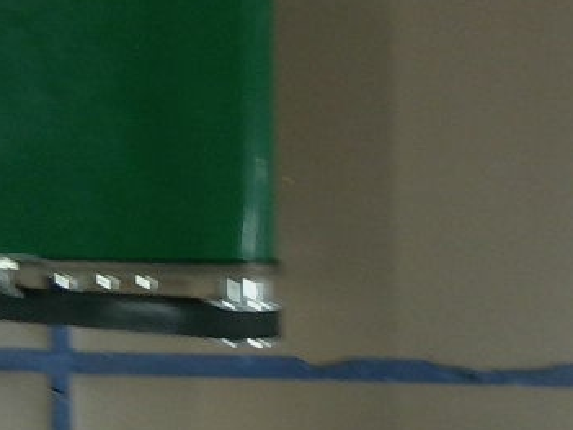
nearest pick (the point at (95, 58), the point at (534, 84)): the point at (95, 58)
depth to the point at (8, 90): 26 cm
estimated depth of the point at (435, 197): 32 cm
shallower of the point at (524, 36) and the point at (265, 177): the point at (265, 177)
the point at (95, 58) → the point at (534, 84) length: 18 cm
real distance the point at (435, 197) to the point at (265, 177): 9 cm
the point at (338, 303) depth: 33 cm
